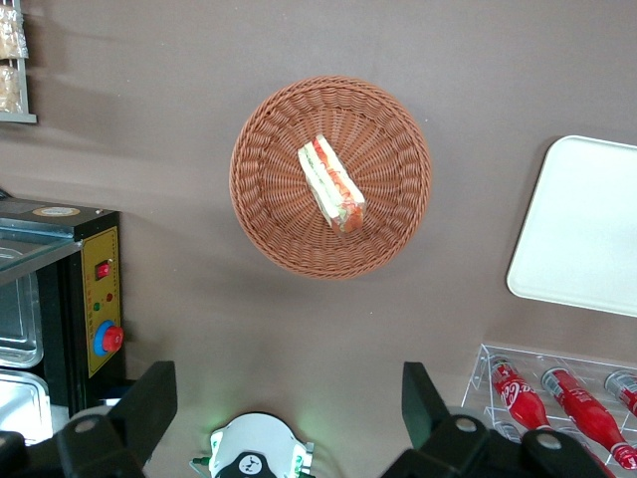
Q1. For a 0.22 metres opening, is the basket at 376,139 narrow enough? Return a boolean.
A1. false

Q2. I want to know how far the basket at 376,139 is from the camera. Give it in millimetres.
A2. around 583 millimetres

